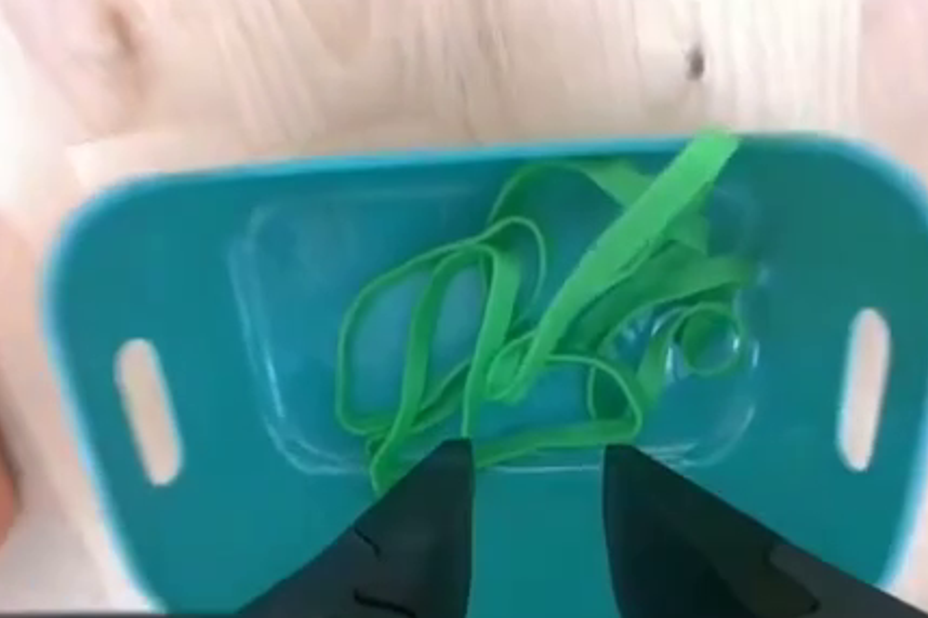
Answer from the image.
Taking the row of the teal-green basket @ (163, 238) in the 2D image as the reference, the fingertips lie below it.
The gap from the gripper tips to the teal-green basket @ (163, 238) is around 3.5 in.
